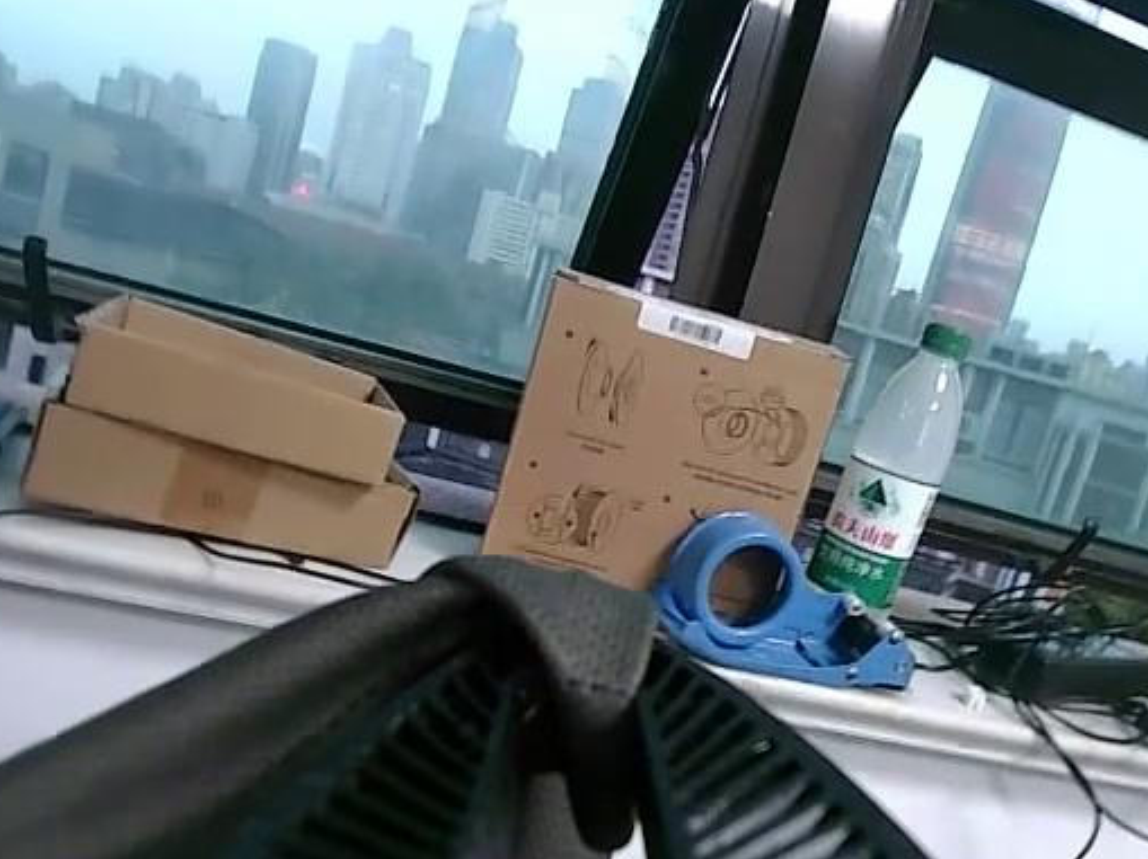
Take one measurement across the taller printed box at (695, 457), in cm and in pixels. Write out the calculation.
True size ≈ 18.3 cm
Edge pixels: (521, 409), (808, 488)
Apparent size = √((808 - 521)² + (488 - 409)²) = 298 px
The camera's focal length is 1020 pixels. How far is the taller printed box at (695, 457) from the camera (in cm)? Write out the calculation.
Distance = focal length · true size / apparent size = 1020 · 18.3 / 298 = 62.6 cm
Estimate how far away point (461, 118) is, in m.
0.838
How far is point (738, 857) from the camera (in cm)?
8.9
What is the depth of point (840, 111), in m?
0.724
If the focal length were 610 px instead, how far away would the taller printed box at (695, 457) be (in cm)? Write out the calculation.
Distance = focal length · true size / apparent size = 610 · 18.3 / 298 = 37.5 cm
